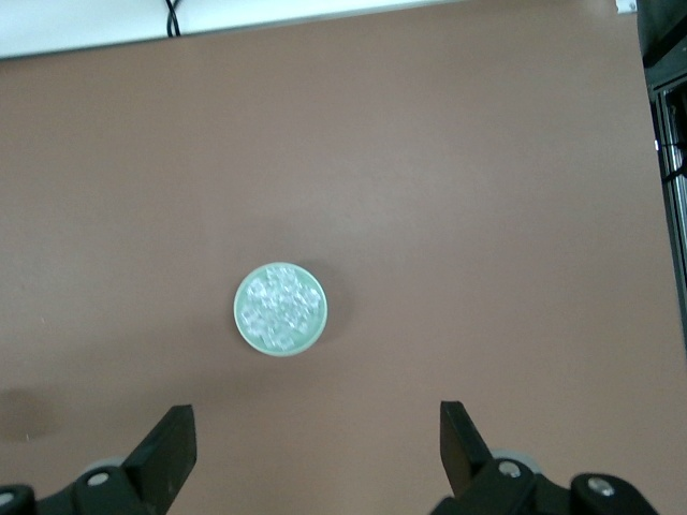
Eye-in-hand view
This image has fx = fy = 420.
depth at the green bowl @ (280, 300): 0.625 m
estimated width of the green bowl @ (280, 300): 0.135 m
